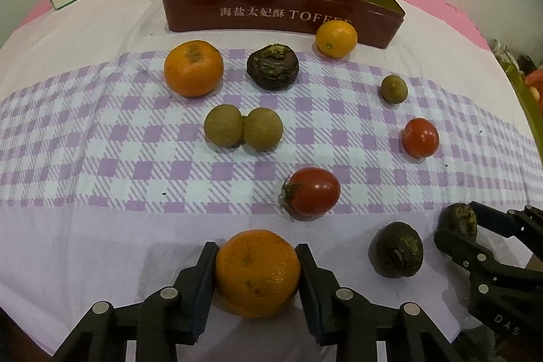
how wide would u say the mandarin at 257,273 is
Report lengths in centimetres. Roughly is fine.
4 centimetres

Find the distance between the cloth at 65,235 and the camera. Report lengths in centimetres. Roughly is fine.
12 centimetres

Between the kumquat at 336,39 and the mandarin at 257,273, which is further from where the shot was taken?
the kumquat

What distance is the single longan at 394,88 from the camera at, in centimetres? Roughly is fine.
15 centimetres

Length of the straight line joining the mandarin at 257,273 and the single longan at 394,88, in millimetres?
170 millimetres

